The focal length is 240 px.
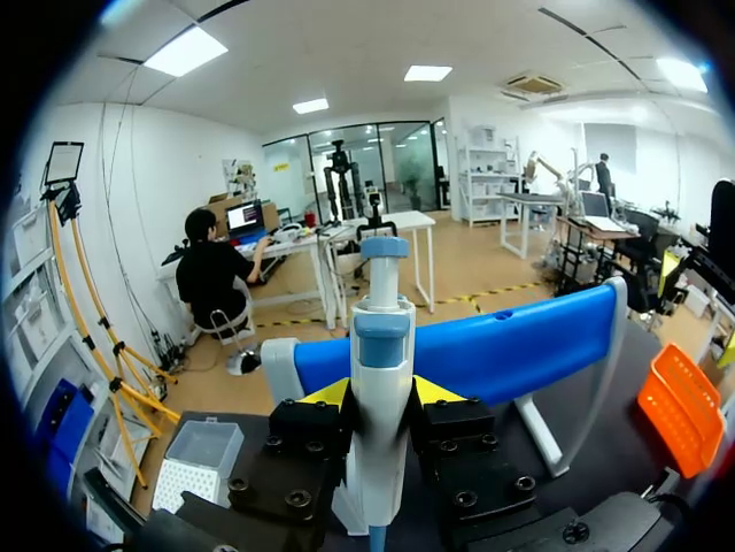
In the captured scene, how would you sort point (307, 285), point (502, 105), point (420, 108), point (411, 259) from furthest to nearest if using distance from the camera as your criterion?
point (420, 108)
point (502, 105)
point (411, 259)
point (307, 285)

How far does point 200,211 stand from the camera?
1141 millimetres

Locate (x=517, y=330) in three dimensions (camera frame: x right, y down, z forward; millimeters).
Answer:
(89, 28, 138)

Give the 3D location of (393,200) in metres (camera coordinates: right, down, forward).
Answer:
(0.337, -2.059, 5.511)

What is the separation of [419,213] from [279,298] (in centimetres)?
142.5

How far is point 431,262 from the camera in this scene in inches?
68.74

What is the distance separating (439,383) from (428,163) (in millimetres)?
5948

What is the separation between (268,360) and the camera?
0.13 m

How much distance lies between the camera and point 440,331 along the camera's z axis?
5.55 inches

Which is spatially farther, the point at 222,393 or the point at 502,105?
the point at 502,105

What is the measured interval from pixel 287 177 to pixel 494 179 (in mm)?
4463

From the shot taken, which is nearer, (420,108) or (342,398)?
(342,398)

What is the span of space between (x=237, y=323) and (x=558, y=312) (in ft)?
5.36

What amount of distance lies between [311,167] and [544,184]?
202.33 inches

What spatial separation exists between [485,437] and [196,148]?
3833mm

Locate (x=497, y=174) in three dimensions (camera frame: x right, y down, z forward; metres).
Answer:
(2.206, -2.110, 3.797)

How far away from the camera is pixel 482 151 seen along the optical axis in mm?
3667

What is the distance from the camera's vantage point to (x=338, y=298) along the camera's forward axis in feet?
5.93

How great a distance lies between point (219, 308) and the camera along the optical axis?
1288 millimetres

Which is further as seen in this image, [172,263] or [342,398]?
[172,263]

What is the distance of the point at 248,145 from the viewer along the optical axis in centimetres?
376.0

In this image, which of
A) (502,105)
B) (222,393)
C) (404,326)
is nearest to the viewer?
(404,326)

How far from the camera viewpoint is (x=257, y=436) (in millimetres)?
327
